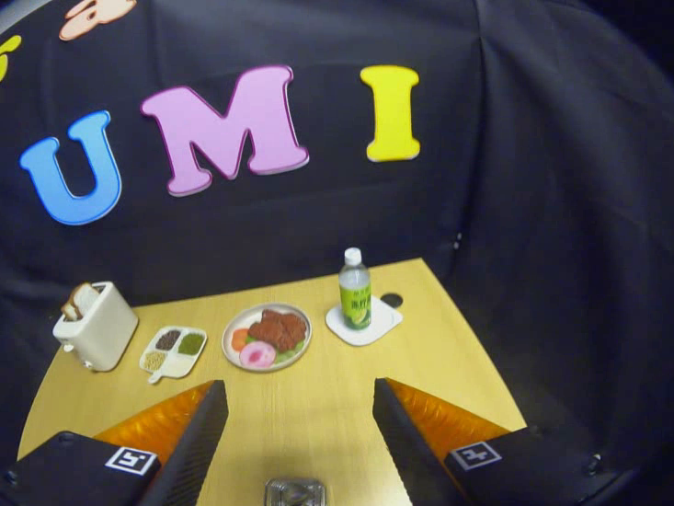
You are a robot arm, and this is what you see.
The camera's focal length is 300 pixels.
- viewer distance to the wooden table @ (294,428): 43.0 cm
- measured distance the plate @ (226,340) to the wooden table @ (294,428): 28.3 cm
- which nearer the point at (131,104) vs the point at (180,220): the point at (131,104)
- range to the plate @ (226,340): 61.3 cm
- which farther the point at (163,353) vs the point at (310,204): the point at (310,204)
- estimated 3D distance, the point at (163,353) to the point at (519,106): 113.2 cm
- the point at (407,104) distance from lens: 65.9 cm
